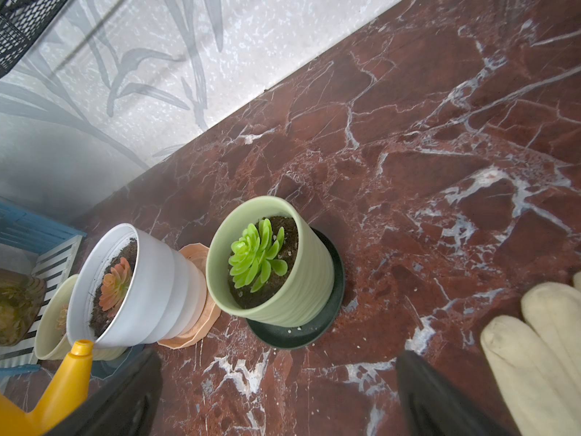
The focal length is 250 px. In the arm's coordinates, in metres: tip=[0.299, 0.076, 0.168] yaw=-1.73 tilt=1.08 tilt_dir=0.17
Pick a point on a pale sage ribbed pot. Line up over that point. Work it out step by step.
Pale sage ribbed pot: pixel (301, 297)
Where the gripper would land: (373, 366)
Error right in the picture: about -0.035 m
Error up in the picture: about 0.045 m
Picture right, in the arm's axes = (cos(yaw), sin(yaw)) = (cos(-1.73), sin(-1.73)) = (-0.159, -0.987)
Picture up, in the arm's axes = (-sin(yaw), cos(yaw)) = (0.987, -0.159)
Move = error right * picture right + error up * picture up = -0.035 * (-0.159, -0.987) + 0.045 * (0.987, -0.159) = (0.050, 0.027) m
Target = tip + move = (0.299, 0.076) + (0.050, 0.027) = (0.349, 0.103) m
Distance to move = sqrt(0.050^2 + 0.027^2) = 0.057 m
Lined up before the move (within 0.02 m)? 0.057 >= 0.02, so no
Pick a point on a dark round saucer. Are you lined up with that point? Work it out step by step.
Dark round saucer: pixel (286, 338)
Where the gripper would land: (373, 366)
Error right in the picture: about -0.083 m
Error up in the picture: about 0.023 m
Picture right, in the arm's axes = (cos(yaw), sin(yaw)) = (cos(-1.73), sin(-1.73)) = (-0.159, -0.987)
Picture up, in the arm's axes = (-sin(yaw), cos(yaw)) = (0.987, -0.159)
Move = error right * picture right + error up * picture up = -0.083 * (-0.159, -0.987) + 0.023 * (0.987, -0.159) = (0.036, 0.078) m
Target = tip + move = (0.299, 0.076) + (0.036, 0.078) = (0.335, 0.154) m
Distance to move = sqrt(0.036^2 + 0.078^2) = 0.086 m
Lined up (within 0.02 m)? 0.086 >= 0.02, so no
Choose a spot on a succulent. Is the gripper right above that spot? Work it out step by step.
Succulent: pixel (252, 261)
Where the gripper would land: (373, 366)
Error right in the picture: about -0.072 m
Error up in the picture: about 0.076 m
Picture right, in the arm's axes = (cos(yaw), sin(yaw)) = (cos(-1.73), sin(-1.73)) = (-0.159, -0.987)
Picture up, in the arm's axes = (-sin(yaw), cos(yaw)) = (0.987, -0.159)
Move = error right * picture right + error up * picture up = -0.072 * (-0.159, -0.987) + 0.076 * (0.987, -0.159) = (0.086, 0.059) m
Target = tip + move = (0.299, 0.076) + (0.086, 0.059) = (0.385, 0.135) m
Distance to move = sqrt(0.086^2 + 0.059^2) = 0.104 m
Lined up (within 0.02 m)? 0.104 >= 0.02, so no
